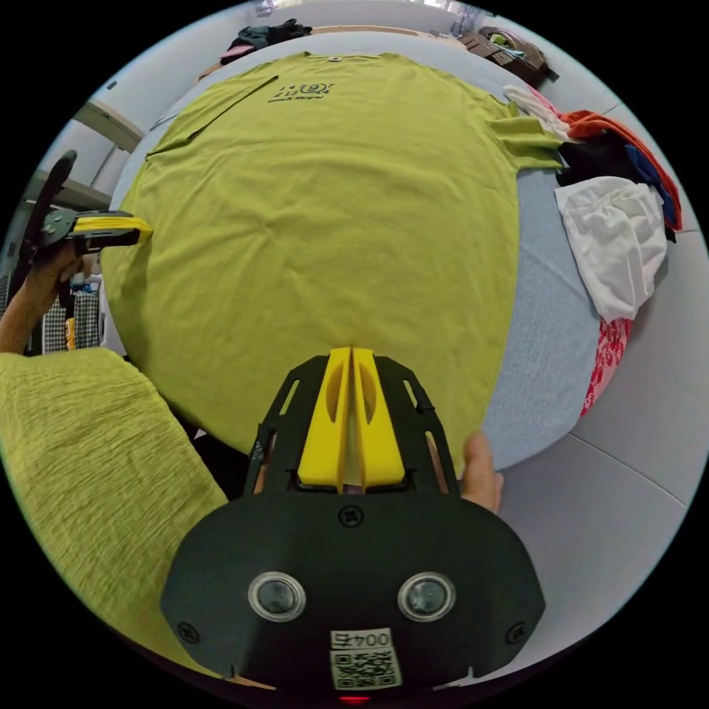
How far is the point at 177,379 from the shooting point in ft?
0.76

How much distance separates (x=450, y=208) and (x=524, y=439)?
34.6 centimetres

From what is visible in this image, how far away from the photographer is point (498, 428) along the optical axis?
23.7cm

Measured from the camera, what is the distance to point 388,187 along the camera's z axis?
0.20 metres

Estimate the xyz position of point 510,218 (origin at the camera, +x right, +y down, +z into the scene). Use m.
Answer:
(0.216, -0.197, 0.197)

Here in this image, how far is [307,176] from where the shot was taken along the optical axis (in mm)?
199

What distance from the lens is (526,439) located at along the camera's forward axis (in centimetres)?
24.0

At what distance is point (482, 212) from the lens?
0.20 m

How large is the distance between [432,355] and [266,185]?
30.6 cm

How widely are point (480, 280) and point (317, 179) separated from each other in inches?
9.44

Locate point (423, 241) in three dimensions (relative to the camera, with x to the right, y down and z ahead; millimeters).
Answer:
(78, -137, 210)

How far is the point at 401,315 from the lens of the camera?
0.22 metres

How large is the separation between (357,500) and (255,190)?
33.4cm

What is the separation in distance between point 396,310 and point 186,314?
27.6cm

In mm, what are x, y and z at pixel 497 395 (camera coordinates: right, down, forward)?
(186, 46, 231)

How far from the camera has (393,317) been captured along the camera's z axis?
8.69 inches

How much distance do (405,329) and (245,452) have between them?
0.869ft

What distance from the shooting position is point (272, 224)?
20.8 cm
